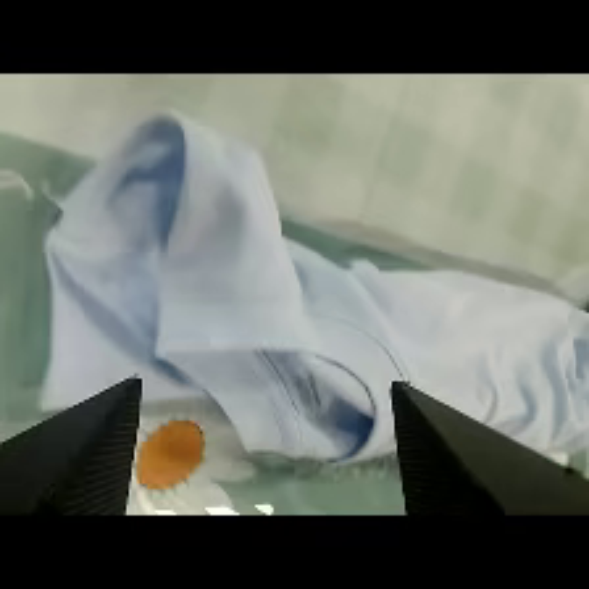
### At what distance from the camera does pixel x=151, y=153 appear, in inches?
approx. 10.7 inches

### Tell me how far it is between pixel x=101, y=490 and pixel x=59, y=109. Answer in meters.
approx. 0.187 meters

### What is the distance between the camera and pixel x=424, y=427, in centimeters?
approx. 10.2 centimeters

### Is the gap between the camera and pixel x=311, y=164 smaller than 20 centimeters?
no

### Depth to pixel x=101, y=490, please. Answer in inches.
approx. 3.9 inches

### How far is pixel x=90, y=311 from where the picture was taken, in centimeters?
approx. 26.6 centimeters

